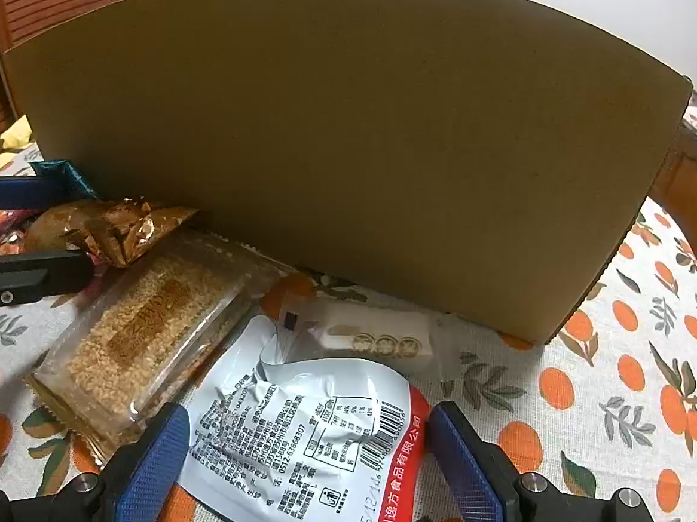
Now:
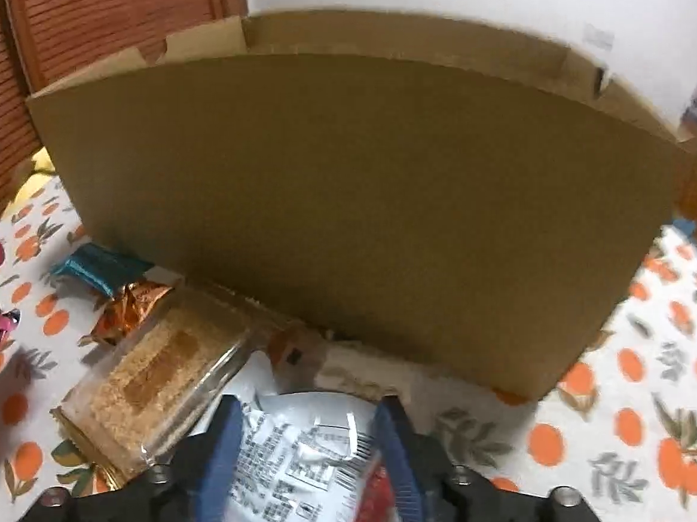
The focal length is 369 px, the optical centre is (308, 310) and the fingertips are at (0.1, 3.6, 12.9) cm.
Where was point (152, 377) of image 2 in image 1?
[140, 330]
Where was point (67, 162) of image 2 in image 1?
[38, 111]
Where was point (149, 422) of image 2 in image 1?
[138, 379]
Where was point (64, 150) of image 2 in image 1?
[36, 100]
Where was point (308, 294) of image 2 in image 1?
[303, 236]
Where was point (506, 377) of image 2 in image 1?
[510, 321]
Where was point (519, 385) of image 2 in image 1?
[525, 330]
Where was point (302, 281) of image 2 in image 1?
[302, 219]
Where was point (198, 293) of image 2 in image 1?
[187, 241]
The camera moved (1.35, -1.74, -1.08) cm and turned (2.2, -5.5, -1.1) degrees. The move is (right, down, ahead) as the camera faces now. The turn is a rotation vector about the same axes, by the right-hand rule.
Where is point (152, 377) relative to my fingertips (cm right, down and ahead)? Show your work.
In image 1: (140, 330)
Lens distortion: too large to triangulate
Depth by eye ≈ 14.2 cm
Right of the camera ≈ -6.5 cm
Down from the camera ≈ 2.8 cm
From the fingertips = (right, down, depth) - fingertips = (-6.5, 2.8, 14.2) - (0.1, 3.6, 12.9) = (-6.6, -0.8, 1.3) cm
Is that point where the fingertips would close? no
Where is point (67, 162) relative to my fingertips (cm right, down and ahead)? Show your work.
In image 1: (38, 111)
Lens distortion: too large to triangulate
Depth by eye ≈ 17.4 cm
Right of the camera ≈ -14.5 cm
Down from the camera ≈ -8.9 cm
From the fingertips = (right, down, depth) - fingertips = (-14.5, -8.9, 17.4) - (0.1, 3.6, 12.9) = (-14.6, -12.5, 4.5) cm
Is that point where the fingertips would close? no
